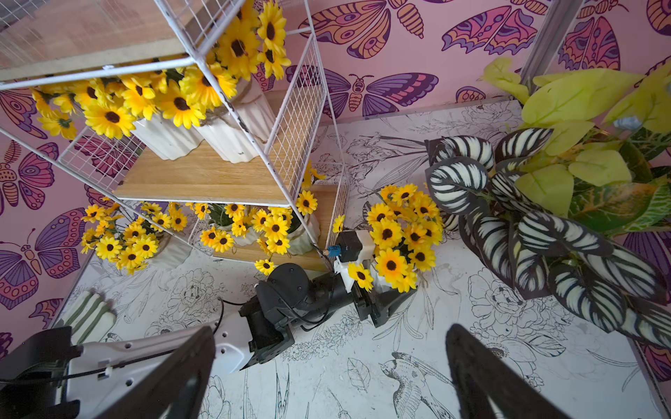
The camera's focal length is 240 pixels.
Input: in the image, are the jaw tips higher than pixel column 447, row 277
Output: No.
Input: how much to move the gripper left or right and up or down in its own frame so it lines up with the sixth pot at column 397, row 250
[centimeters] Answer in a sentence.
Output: Shift 8.2 centimeters right and 8.7 centimeters down.
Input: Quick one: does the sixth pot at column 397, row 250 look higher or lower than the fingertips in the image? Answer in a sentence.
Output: In the image, the sixth pot at column 397, row 250 appears higher than the fingertips.
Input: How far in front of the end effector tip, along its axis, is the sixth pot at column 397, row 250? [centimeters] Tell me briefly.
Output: About 17.4 centimeters, forward only.
